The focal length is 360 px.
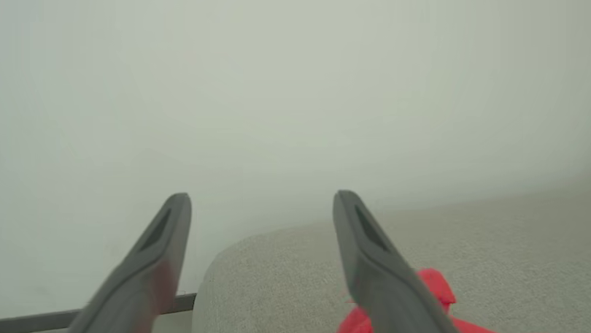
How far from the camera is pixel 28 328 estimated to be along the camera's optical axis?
738mm

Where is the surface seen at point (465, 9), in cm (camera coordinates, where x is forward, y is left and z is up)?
(71.9, -29.4, 27.0)

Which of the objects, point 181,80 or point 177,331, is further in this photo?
point 177,331

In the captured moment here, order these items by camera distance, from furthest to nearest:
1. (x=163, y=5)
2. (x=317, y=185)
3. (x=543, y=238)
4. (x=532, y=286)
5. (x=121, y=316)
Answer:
(x=317, y=185) → (x=163, y=5) → (x=543, y=238) → (x=532, y=286) → (x=121, y=316)

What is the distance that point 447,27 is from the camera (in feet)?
2.37

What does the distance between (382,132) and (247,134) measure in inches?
10.84

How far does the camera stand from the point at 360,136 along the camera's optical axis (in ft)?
2.53

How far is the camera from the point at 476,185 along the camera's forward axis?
0.89 m

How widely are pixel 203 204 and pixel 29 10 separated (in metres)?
0.44

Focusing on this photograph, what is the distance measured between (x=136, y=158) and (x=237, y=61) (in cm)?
26.1

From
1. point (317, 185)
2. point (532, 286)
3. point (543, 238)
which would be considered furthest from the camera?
point (317, 185)

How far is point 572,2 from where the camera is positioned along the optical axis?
0.77 metres

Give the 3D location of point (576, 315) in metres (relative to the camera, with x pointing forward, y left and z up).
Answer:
(0.348, -0.258, -0.138)

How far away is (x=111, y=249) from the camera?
728 millimetres

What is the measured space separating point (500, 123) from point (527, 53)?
0.14 metres

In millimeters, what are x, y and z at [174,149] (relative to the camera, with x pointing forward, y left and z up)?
(686, 235, 35)

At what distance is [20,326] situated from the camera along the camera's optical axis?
73.2cm

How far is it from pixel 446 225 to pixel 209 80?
0.45m

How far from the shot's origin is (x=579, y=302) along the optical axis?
0.36 metres

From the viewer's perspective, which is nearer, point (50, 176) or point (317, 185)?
point (50, 176)

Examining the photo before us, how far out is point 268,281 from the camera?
408 mm

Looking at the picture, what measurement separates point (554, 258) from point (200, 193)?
22.38 inches
